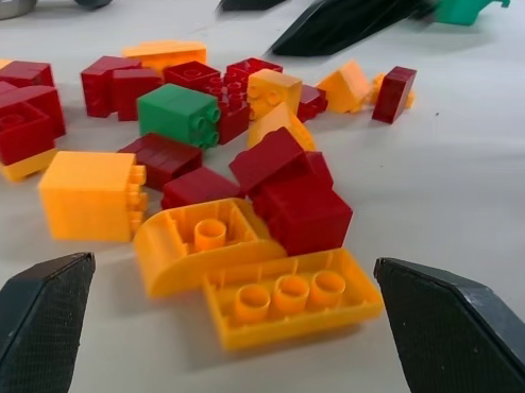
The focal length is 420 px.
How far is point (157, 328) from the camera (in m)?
0.16
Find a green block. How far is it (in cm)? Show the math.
Pixel: (174, 112)
Edge pixels: (138, 105), (216, 122)
Apparent size = sqrt((216 - 138)^2 + (122 - 105)^2) = 80 px
True size: about 4.7 cm
Depth = focal length * true size / apparent size = 420 * 4.7 / 80 = 24.7 cm
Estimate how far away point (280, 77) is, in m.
0.28
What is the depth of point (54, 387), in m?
0.08
